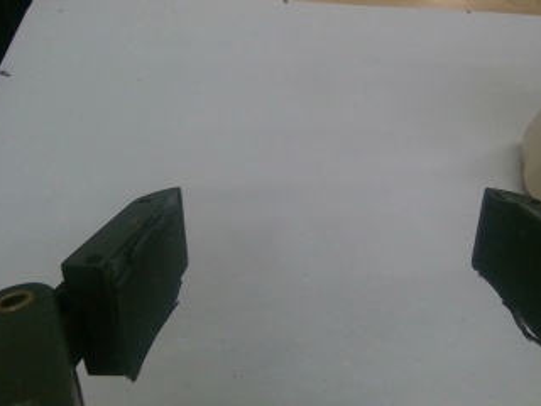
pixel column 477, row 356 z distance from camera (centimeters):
14.9
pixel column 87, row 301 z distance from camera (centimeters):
6.7
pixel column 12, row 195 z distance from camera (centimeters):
17.9
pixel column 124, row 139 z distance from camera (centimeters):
20.9
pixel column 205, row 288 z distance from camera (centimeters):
15.8
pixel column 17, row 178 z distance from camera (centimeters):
18.5
